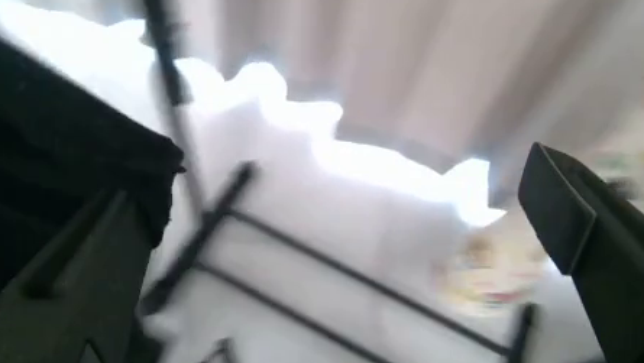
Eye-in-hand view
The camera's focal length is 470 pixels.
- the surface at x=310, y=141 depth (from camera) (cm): 119
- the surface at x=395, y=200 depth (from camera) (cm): 115
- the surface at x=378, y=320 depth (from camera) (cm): 103
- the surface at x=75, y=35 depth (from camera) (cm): 123
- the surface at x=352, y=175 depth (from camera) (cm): 116
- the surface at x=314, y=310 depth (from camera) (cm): 102
